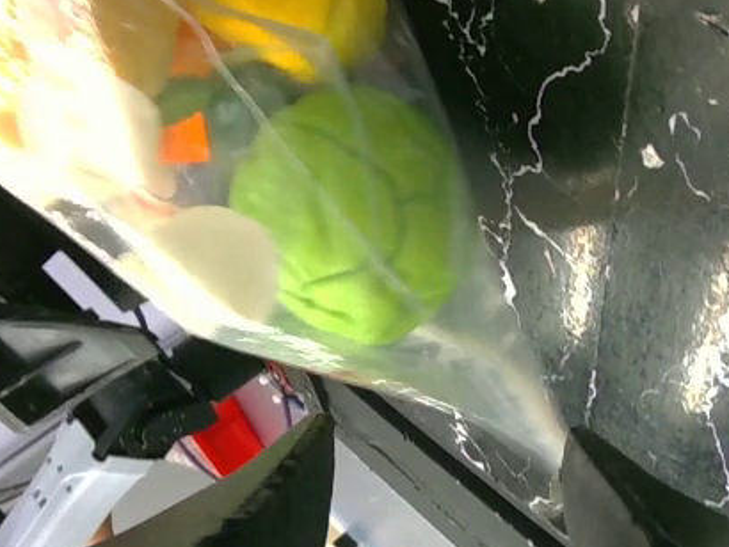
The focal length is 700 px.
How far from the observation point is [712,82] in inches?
5.80

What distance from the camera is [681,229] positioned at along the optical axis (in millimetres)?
177

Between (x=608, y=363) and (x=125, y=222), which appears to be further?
(x=608, y=363)

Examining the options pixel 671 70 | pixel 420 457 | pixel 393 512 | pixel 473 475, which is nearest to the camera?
pixel 671 70

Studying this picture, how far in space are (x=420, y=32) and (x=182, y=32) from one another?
8.3 cm

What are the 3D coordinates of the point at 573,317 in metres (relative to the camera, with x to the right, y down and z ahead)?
(0.073, 0.015, 0.238)

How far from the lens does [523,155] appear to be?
21.1cm

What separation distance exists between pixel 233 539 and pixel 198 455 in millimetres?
983

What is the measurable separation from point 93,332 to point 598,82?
263 mm

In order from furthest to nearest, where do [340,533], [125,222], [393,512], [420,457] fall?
[340,533] > [393,512] > [420,457] > [125,222]

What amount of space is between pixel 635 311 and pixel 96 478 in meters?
0.472

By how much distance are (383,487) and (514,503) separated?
240 mm

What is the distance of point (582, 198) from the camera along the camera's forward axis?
7.90 inches

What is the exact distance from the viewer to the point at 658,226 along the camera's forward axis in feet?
0.598

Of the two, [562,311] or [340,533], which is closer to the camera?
[562,311]

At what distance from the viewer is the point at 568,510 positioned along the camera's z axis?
0.434 ft

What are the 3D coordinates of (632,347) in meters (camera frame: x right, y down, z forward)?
(0.088, 0.024, 0.220)

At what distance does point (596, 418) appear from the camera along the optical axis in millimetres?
263

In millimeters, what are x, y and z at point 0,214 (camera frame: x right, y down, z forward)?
(-197, -31, 408)

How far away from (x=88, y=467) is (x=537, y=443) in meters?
0.381

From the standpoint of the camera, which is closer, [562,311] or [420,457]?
[562,311]

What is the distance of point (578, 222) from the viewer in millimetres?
208

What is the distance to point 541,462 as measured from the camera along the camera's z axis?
0.328m
